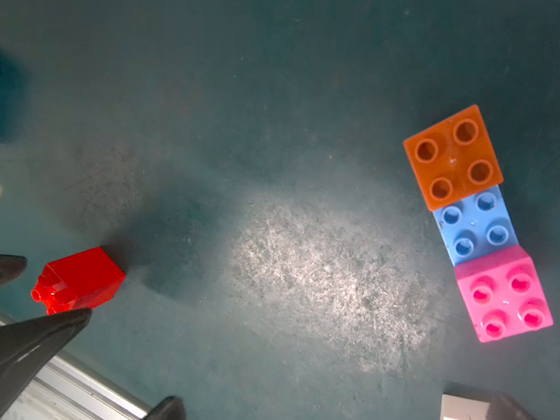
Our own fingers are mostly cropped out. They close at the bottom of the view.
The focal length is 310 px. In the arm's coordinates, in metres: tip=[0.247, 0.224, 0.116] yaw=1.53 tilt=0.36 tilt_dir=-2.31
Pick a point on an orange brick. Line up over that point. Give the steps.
Orange brick: pixel (451, 157)
Spot straight below the gripper: (375, 287)
Error right in the image ~ 0.035 m
Error up in the image ~ 0.074 m
Image right, in the arm's axes = (cos(yaw), sin(yaw)) = (cos(1.53), sin(1.53)) = (0.041, 0.999)
Image up, in the arm's axes = (-sin(yaw), cos(yaw)) = (-0.999, 0.041)
Move = error right * image right + error up * image up = 0.035 * (0.041, 0.999) + 0.074 * (-0.999, 0.041) = (-0.072, 0.038) m
New position = tip + move = (0.247, 0.224) + (-0.072, 0.038) = (0.175, 0.262) m
Distance to move = sqrt((-0.072)**2 + 0.038**2) = 0.081 m
Lined up already (within 0.02 m)? 0.081 >= 0.02, so no
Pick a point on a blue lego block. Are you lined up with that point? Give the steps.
Blue lego block: pixel (473, 221)
Spot straight below the gripper: (375, 287)
Error right in the image ~ 0.049 m
Error up in the image ~ 0.046 m
Image right, in the arm's axes = (cos(yaw), sin(yaw)) = (cos(1.53), sin(1.53)) = (0.041, 0.999)
Image up, in the arm's axes = (-sin(yaw), cos(yaw)) = (-0.999, 0.041)
Move = error right * image right + error up * image up = 0.049 * (0.041, 0.999) + 0.046 * (-0.999, 0.041) = (-0.044, 0.051) m
New position = tip + move = (0.247, 0.224) + (-0.044, 0.051) = (0.203, 0.275) m
Distance to move = sqrt((-0.044)**2 + 0.051**2) = 0.067 m
Lined up (within 0.02 m)? 0.067 >= 0.02, so no
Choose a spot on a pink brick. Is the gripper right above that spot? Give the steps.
Pink brick: pixel (503, 296)
Spot straight below the gripper: (375, 287)
Error right in the image ~ 0.062 m
Error up in the image ~ 0.018 m (measured in the arm's xy plane; from this camera angle, the point appears below the landing spot)
Image right, in the arm's axes = (cos(yaw), sin(yaw)) = (cos(1.53), sin(1.53)) = (0.041, 0.999)
Image up, in the arm's axes = (-sin(yaw), cos(yaw)) = (-0.999, 0.041)
Move = error right * image right + error up * image up = 0.062 * (0.041, 0.999) + 0.018 * (-0.999, 0.041) = (-0.015, 0.063) m
New position = tip + move = (0.247, 0.224) + (-0.015, 0.063) = (0.232, 0.287) m
Distance to move = sqrt((-0.015)**2 + 0.063**2) = 0.065 m
Lined up (within 0.02 m)? 0.065 >= 0.02, so no
